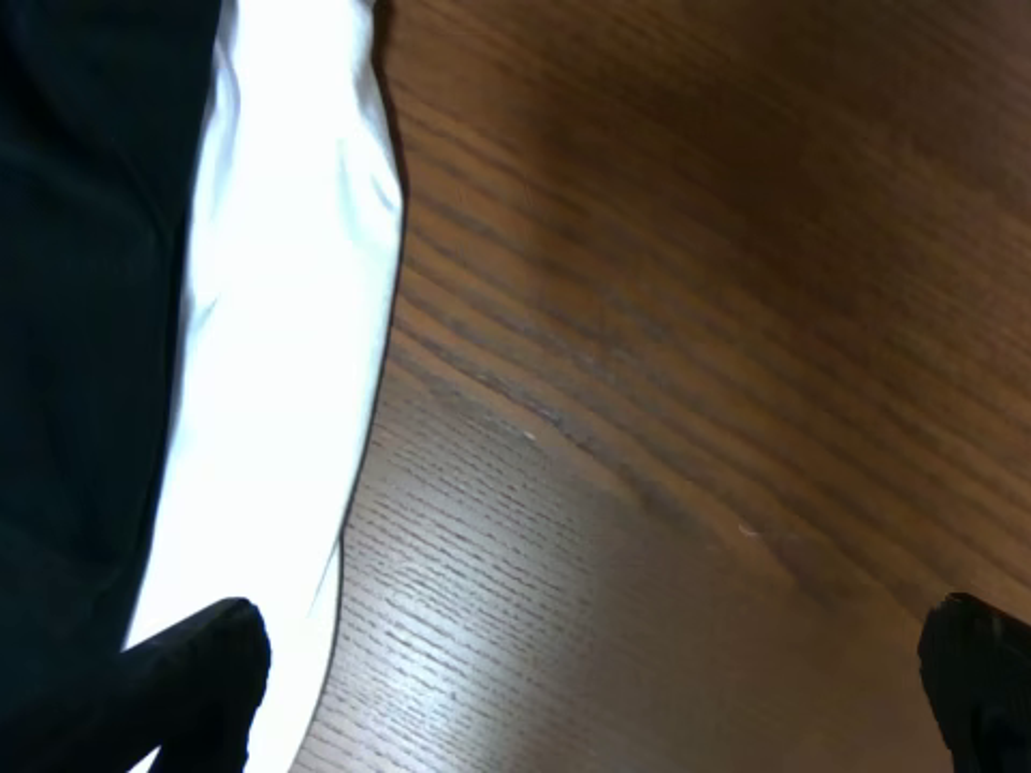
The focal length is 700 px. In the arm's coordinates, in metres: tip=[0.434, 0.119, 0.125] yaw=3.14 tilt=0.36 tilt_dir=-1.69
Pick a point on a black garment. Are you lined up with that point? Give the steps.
Black garment: at (56, 84)
Spot straight below the gripper: (575, 450)
Offset right in the picture ≈ -0.145 m
Offset up in the picture ≈ 0.107 m
Picture right, in the arm's axes = (cos(yaw), sin(yaw)) = (cos(3.14), sin(3.14)) = (-1.000, 0.002)
Picture up, in the arm's axes = (-sin(yaw), cos(yaw)) = (-0.002, -1.000)
Move = offset right · picture right + offset up · picture up = -0.145 · (-1.000, 0.002) + 0.107 · (-0.002, -1.000) = (0.145, -0.107) m
Target = tip + move = (0.434, 0.119) + (0.145, -0.107) = (0.579, 0.012) m
Length of the move = √(0.145² + (-0.107)²) = 0.180 m
Lined up (within 0.02 m)? 0.180 ≥ 0.02, so no
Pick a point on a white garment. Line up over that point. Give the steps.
White garment: at (295, 243)
Spot straight below the gripper: (575, 450)
Offset right in the picture ≈ -0.085 m
Offset up in the picture ≈ 0.065 m
Picture right, in the arm's axes = (cos(yaw), sin(yaw)) = (cos(3.14), sin(3.14)) = (-1.000, 0.002)
Picture up, in the arm's axes = (-sin(yaw), cos(yaw)) = (-0.002, -1.000)
Move = offset right · picture right + offset up · picture up = -0.085 · (-1.000, 0.002) + 0.065 · (-0.002, -1.000) = (0.085, -0.065) m
Target = tip + move = (0.434, 0.119) + (0.085, -0.065) = (0.519, 0.054) m
Length of the move = √(0.085² + (-0.065)²) = 0.107 m
Already lined up (within 0.02 m)? 0.107 ≥ 0.02, so no
